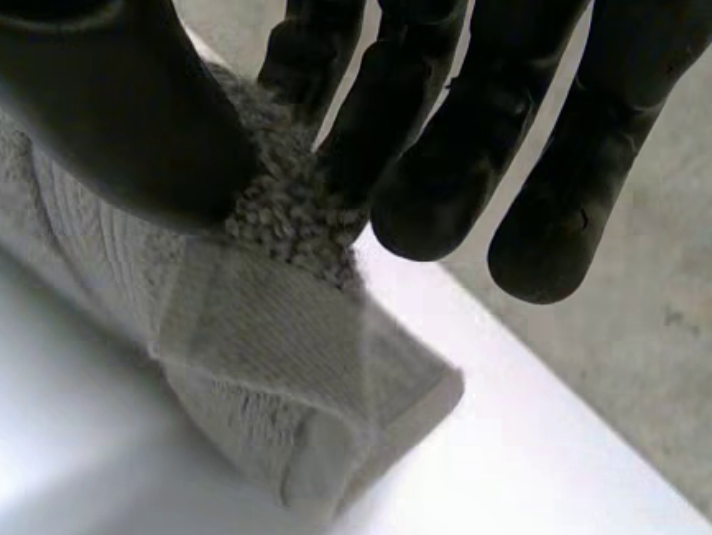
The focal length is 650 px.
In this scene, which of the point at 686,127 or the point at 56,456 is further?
the point at 686,127

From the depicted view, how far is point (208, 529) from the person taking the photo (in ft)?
0.785

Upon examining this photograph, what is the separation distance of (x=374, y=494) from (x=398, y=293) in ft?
0.714

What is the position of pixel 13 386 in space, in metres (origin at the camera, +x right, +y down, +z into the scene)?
(-0.128, 0.044, 0.236)

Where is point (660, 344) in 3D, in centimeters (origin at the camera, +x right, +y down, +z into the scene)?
(25.6, 6.6, 54.7)

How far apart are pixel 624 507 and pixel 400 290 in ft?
0.759

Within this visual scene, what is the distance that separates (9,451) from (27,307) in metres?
0.072

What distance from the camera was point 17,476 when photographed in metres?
0.210

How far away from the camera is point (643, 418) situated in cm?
56.2

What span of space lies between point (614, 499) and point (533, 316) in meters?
0.176

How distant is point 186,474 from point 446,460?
17.4 centimetres

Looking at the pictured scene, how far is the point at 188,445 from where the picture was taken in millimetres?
263

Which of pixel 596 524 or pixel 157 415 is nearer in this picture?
pixel 157 415

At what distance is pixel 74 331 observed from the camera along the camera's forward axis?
0.273m

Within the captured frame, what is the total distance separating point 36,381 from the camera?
243 mm

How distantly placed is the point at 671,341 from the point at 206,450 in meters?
0.427

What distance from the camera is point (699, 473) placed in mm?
549

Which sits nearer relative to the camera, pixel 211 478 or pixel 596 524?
pixel 211 478

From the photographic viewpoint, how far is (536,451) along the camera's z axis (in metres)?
0.450

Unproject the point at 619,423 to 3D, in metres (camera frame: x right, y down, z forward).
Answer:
(0.233, 0.139, 0.571)

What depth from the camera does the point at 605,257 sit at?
55.4 centimetres
